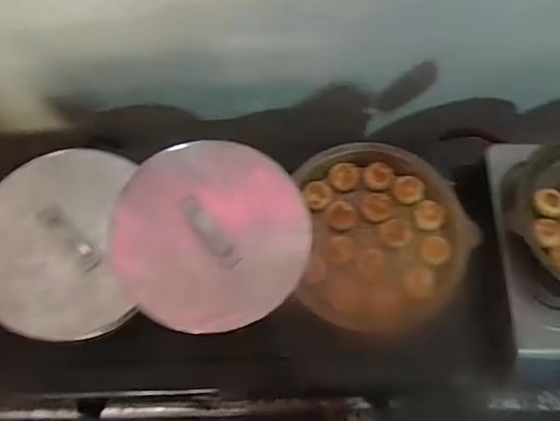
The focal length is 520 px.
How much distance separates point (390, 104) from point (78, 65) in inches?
23.67

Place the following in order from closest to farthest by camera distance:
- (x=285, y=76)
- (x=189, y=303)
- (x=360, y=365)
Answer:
(x=189, y=303), (x=360, y=365), (x=285, y=76)

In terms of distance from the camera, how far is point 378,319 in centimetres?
69.9

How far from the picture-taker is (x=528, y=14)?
3.330 feet

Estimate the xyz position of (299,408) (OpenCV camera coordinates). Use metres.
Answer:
(0.031, 0.311, 0.814)

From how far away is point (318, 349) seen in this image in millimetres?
928

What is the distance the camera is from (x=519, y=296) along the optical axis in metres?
0.747

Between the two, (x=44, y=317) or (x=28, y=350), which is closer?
(x=44, y=317)

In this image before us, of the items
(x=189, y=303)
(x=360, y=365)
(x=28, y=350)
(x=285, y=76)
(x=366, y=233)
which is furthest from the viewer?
(x=28, y=350)

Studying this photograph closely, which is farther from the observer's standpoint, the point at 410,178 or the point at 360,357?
the point at 360,357

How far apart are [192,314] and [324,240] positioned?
210 millimetres

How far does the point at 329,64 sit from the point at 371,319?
1.925 ft

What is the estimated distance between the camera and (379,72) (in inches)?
43.48

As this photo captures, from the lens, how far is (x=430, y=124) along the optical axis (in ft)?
3.451

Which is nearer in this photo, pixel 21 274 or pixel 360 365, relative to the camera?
pixel 21 274

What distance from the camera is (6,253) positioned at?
2.135ft

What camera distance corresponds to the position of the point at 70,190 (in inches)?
27.32

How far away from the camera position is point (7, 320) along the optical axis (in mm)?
633

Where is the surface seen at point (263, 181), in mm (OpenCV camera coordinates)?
(-22, -38, 677)

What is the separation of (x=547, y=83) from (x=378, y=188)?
0.559 m

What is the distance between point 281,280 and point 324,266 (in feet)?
0.228

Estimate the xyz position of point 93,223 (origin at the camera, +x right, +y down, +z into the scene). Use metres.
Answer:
(-0.249, 0.018, 0.690)

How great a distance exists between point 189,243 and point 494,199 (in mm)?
475
